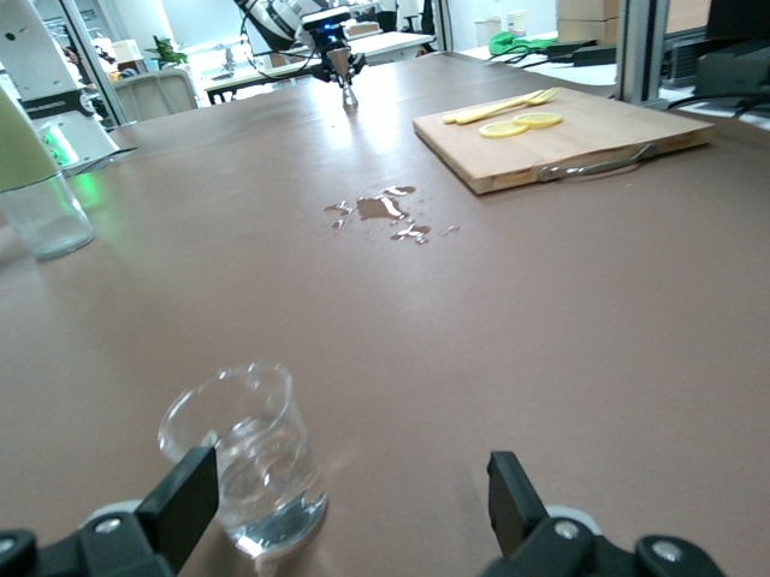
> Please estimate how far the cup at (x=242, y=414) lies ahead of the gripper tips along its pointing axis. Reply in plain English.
The gripper's remaining advance to be level with the cup at (x=242, y=414) is 66 millimeters.
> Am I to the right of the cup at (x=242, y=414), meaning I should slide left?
Yes
